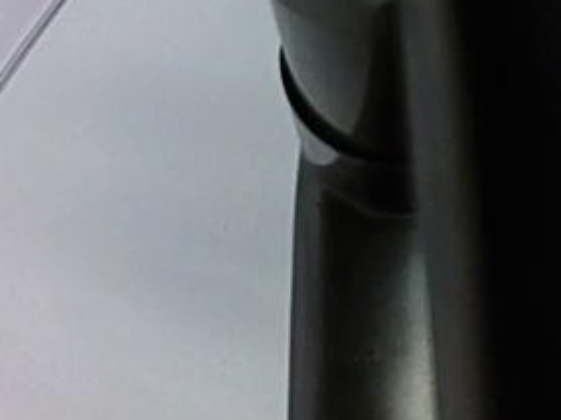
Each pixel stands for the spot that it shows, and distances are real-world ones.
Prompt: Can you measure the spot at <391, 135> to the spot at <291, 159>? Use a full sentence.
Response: Between the spot at <391, 135> and the spot at <291, 159>, the distance is 0.433 meters.

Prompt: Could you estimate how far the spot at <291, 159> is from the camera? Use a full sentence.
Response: The spot at <291, 159> lies at roughly 0.504 meters from the camera.

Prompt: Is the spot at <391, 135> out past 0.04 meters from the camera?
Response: yes

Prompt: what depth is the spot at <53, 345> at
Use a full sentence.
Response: In this image, the depth of the spot at <53, 345> is roughly 0.490 meters.

